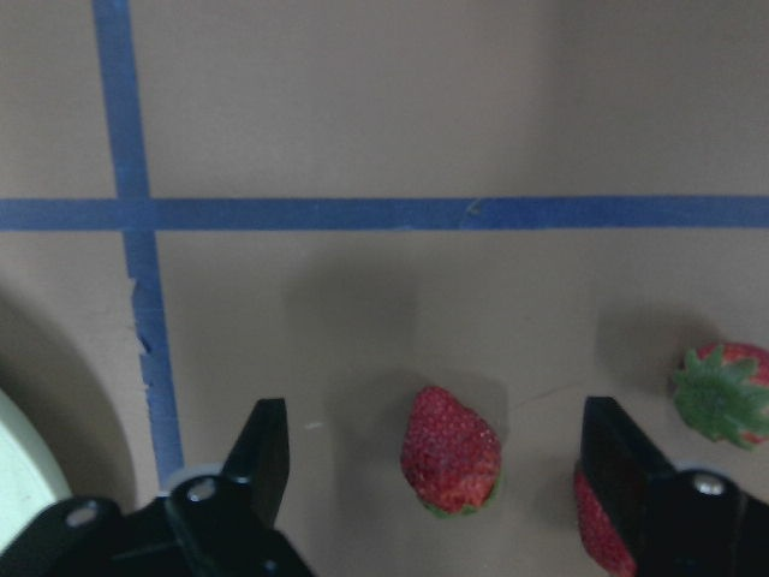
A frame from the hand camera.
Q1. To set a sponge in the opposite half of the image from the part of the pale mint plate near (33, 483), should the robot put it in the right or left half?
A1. right

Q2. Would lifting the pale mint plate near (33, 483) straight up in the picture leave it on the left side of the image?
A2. yes

